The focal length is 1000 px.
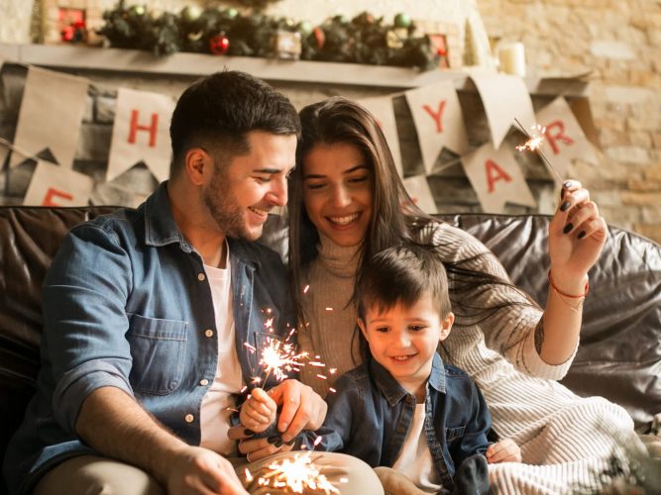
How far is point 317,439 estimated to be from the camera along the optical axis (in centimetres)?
175

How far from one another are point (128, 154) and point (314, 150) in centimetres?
170

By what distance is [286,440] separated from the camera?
5.68 ft

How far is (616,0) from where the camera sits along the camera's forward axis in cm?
474

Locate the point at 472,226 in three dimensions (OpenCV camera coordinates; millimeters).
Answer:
(356, -54, 2504)

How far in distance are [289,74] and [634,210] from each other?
199 centimetres

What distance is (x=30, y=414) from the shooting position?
1.79 meters

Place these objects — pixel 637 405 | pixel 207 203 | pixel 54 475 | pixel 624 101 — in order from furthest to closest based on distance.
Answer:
1. pixel 624 101
2. pixel 637 405
3. pixel 207 203
4. pixel 54 475

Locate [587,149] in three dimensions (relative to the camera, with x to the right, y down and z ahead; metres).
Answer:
(1.04, -0.40, 4.04)

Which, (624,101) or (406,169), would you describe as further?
(624,101)

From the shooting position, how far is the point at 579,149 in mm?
4038

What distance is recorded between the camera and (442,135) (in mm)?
3852

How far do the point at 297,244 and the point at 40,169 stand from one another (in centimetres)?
171

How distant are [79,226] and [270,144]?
379mm

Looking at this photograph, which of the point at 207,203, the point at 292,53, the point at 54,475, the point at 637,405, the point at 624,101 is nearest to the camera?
the point at 54,475

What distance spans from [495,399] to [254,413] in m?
0.58

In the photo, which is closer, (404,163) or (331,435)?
(331,435)

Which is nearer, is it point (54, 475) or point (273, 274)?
point (54, 475)

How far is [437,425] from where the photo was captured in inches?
72.9

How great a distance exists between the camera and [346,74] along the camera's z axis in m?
3.80

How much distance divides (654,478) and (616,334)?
4.32 feet

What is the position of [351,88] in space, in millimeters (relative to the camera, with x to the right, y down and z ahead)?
(81, -615, 3857)

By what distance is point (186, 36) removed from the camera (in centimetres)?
368
